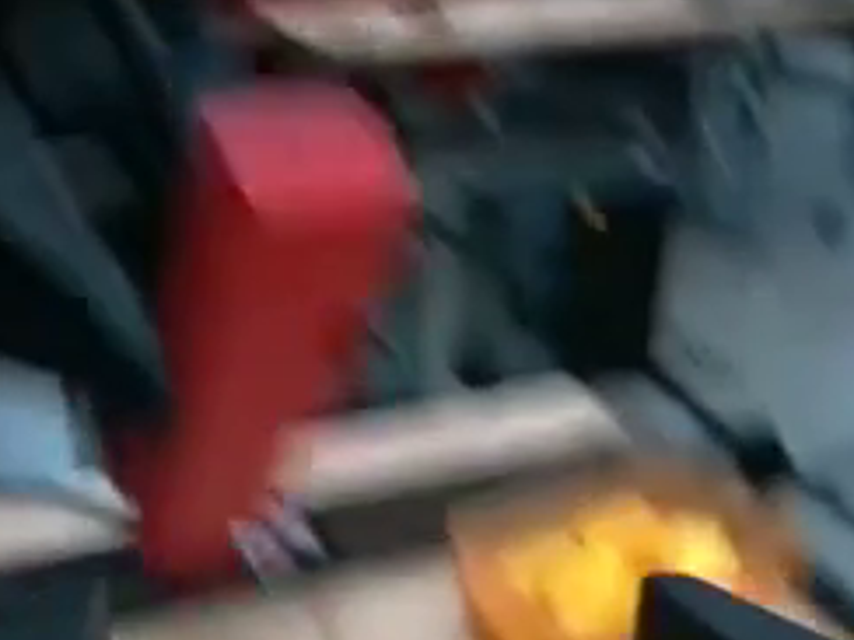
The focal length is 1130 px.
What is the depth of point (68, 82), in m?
0.240
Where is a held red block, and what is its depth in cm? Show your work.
Pixel: (260, 320)
Opposite edges: (160, 312), (352, 366)
Apparent size = √((352 − 160)² + (366 − 312)²) = 199 px
Real size ≈ 3.2 cm
Depth = focal length × real size / apparent size = 1130 × 3.2 / 199 = 18.2 cm
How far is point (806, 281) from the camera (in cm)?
338.8
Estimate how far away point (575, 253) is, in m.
2.742
